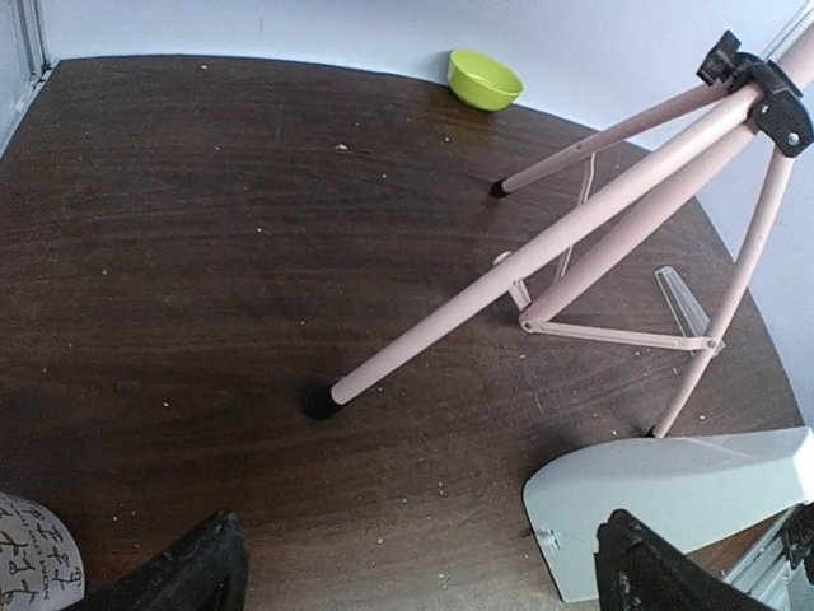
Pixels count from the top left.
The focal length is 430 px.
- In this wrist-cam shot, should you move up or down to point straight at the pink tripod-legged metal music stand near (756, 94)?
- Up.
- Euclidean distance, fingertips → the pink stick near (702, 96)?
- 26.3 centimetres.
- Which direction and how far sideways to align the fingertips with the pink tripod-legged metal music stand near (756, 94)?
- 15.1 centimetres right.
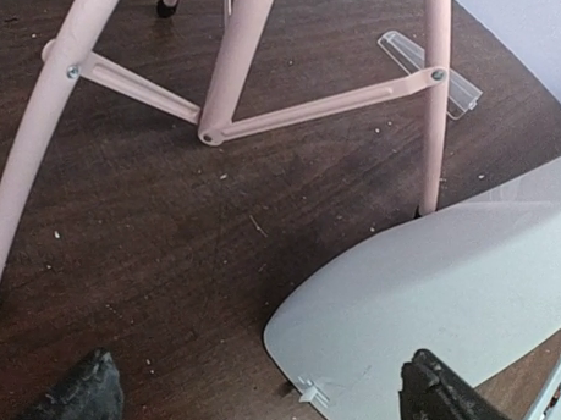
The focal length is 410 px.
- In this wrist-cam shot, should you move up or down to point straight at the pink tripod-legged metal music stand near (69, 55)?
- Up.
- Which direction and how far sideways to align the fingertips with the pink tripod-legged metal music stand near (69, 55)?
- 6.4 centimetres left.
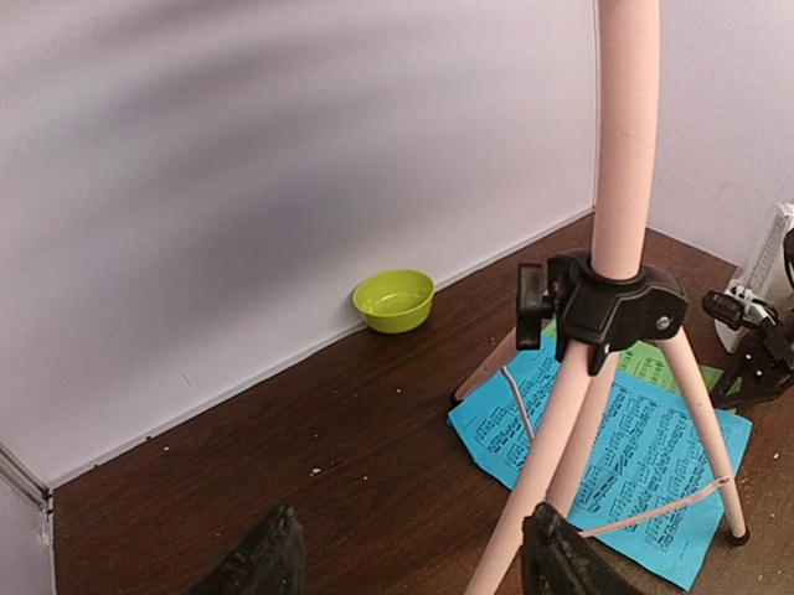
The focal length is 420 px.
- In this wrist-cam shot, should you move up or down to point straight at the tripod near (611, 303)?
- Up.
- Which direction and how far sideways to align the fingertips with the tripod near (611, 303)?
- 6.8 centimetres right.
